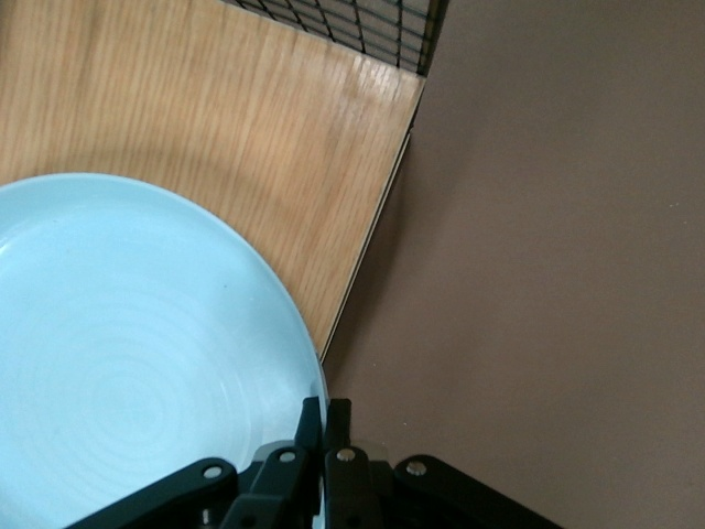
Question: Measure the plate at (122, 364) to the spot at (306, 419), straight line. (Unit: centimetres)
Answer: 8.0

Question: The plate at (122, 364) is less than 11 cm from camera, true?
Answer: No.

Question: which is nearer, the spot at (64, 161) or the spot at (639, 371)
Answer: spot at (64, 161)

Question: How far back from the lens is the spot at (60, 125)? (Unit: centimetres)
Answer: 15.3

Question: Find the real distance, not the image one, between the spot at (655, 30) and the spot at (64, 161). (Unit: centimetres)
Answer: 34.4

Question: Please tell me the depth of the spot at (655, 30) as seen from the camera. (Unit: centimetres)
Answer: 27.4

